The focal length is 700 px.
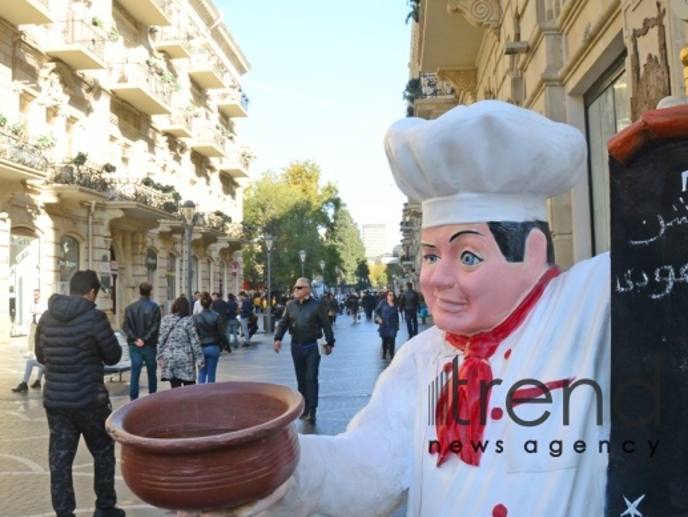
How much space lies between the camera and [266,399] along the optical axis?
1.52 meters

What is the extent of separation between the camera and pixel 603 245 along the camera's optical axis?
7.41 meters

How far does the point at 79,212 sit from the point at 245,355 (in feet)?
30.9

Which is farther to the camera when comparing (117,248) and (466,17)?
(117,248)

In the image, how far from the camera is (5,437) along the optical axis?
794 cm

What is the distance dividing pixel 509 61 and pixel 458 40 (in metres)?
2.90

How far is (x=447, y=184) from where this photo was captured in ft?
5.31

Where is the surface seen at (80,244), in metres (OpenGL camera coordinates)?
(-8.90, 0.47, -24.00)

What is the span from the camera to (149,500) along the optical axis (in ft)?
4.03

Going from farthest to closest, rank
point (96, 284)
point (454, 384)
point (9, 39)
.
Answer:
point (9, 39)
point (96, 284)
point (454, 384)

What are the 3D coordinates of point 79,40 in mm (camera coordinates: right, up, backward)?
(-8431, 6932, -22611)

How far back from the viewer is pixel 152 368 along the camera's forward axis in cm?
889

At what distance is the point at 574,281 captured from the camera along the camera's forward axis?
5.16 feet

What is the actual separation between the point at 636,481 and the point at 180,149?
33.7 metres

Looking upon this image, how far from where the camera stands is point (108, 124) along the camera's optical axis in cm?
2559

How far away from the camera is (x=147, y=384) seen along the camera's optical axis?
11703mm

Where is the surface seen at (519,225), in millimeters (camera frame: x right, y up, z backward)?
(404, 75, -1608)

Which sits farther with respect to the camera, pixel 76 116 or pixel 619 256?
pixel 76 116

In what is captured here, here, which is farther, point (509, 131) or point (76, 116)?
point (76, 116)

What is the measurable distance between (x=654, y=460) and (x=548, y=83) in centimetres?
779

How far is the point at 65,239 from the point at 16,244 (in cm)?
250

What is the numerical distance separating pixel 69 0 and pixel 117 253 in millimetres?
9058

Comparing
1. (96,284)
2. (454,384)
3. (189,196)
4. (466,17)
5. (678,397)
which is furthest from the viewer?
(189,196)
